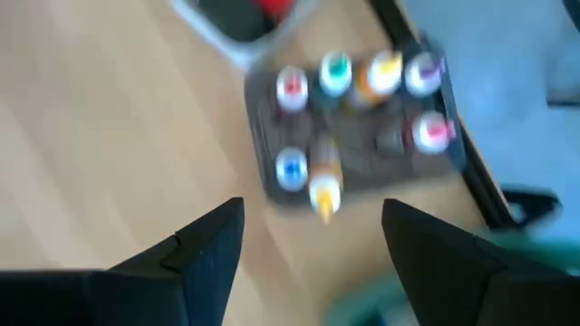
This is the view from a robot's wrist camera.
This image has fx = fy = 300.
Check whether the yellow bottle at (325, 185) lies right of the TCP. Yes.
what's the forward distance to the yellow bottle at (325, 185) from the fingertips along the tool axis 0.136 m.
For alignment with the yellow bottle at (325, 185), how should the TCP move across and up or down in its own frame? Right 0.021 m, down 0.054 m.
